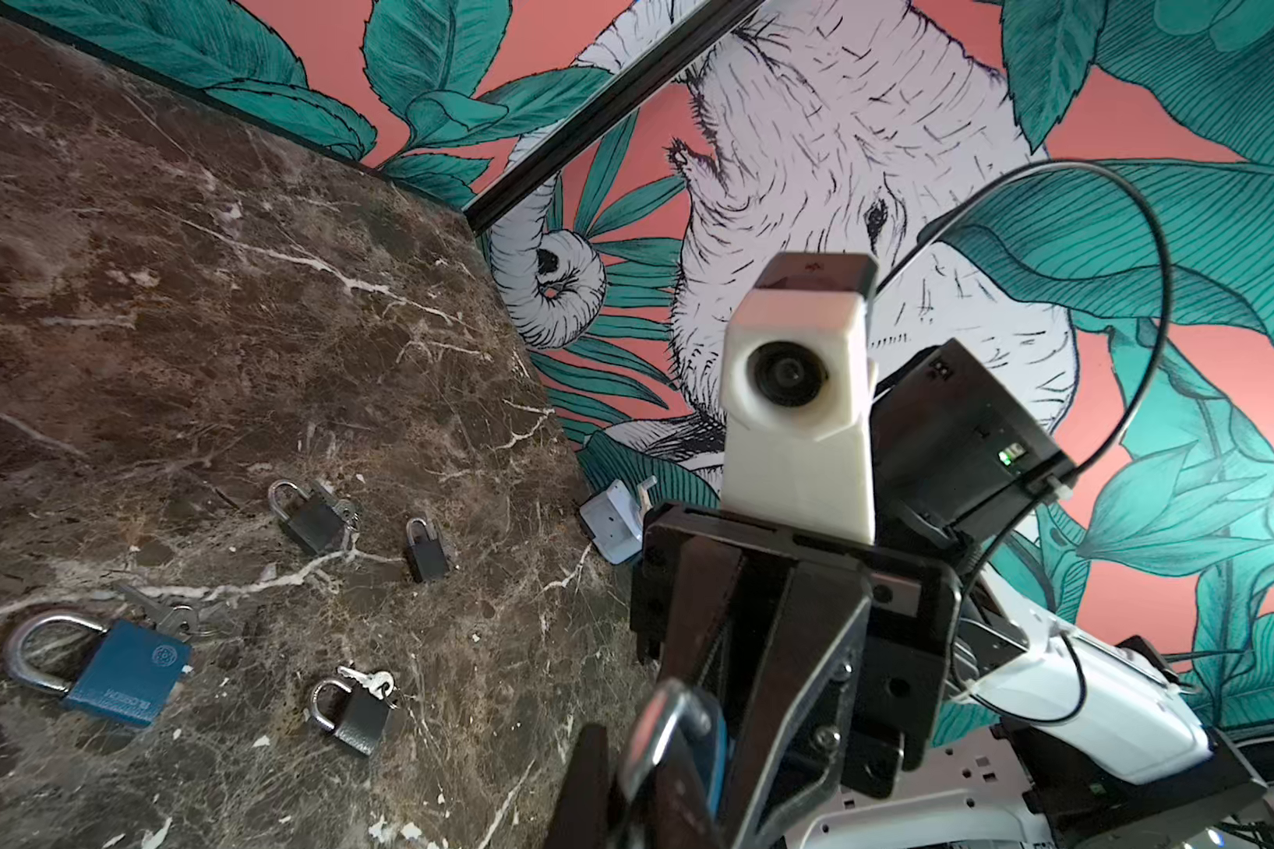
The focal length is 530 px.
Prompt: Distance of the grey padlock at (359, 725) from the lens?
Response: 326 millimeters

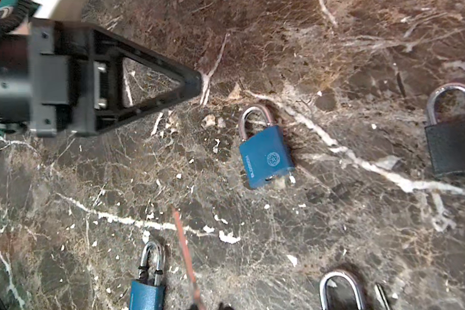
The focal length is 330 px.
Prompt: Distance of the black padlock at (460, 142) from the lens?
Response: 186 millimeters

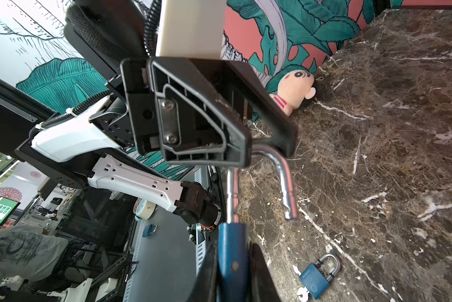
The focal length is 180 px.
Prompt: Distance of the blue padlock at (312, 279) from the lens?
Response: 298 millimeters

